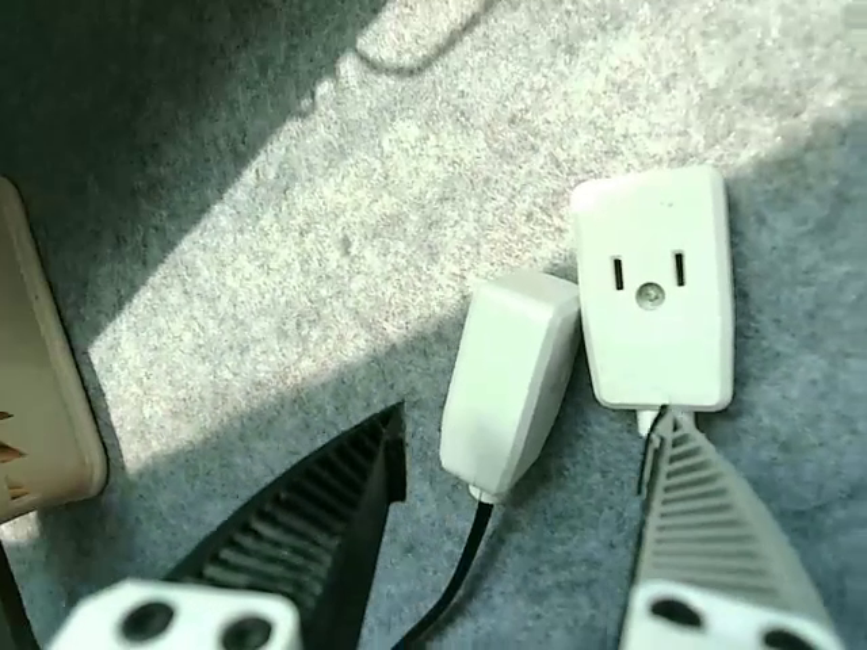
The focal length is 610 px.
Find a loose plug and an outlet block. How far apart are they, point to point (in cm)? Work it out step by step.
Loose plug: at (504, 383), depth ≈ 14.2 cm
Outlet block: at (653, 287), depth ≈ 12.7 cm
Offset across the image ≈ 3.6 cm
Depth offset = 14.2 - 12.7 = 1.5 cm
Distance = √(offset across the image² + depth offset²) = √(3.6² + 1.5²) = 3.9 cm
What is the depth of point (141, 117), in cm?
21.3
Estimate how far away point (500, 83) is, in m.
0.15
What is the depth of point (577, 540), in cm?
16.4
